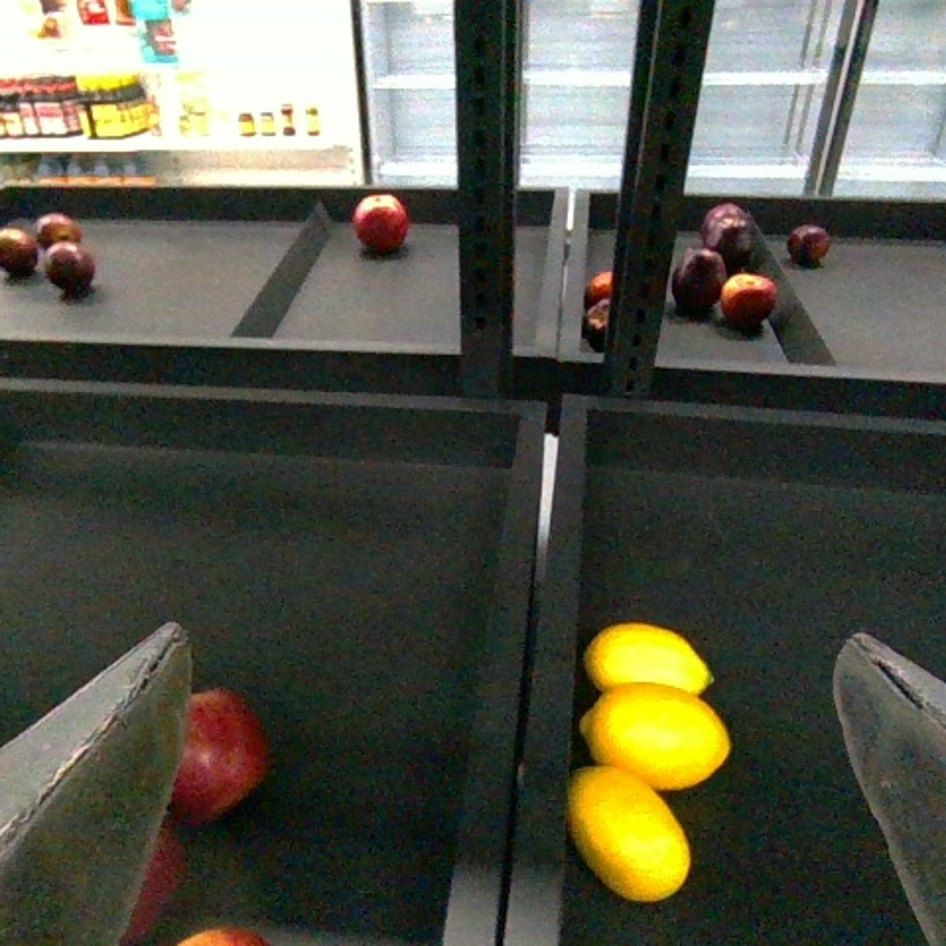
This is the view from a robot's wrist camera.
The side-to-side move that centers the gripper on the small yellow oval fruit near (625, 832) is 0.09 m to the right.
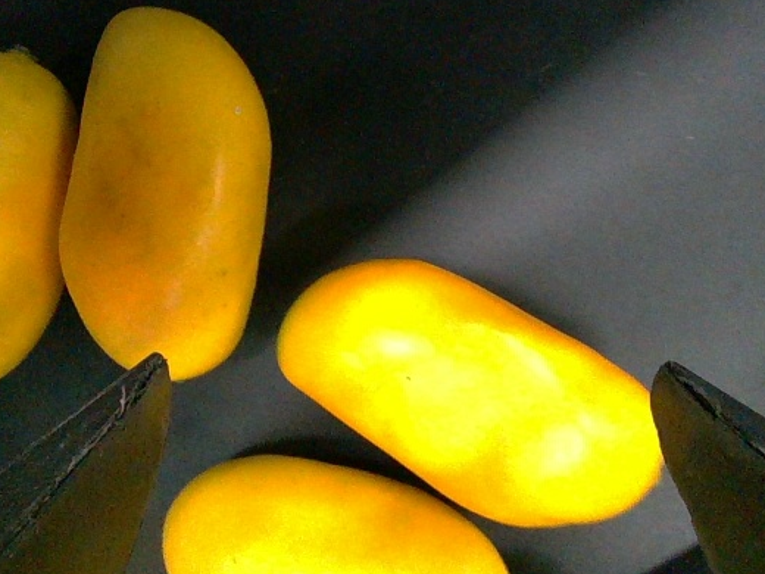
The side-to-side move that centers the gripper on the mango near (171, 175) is 0.06 m to the left.
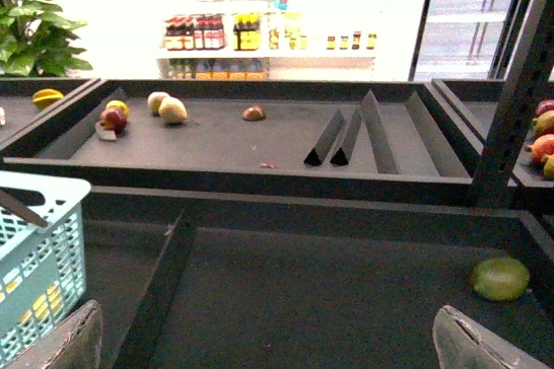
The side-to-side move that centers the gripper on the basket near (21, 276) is 0.25 m to the left.
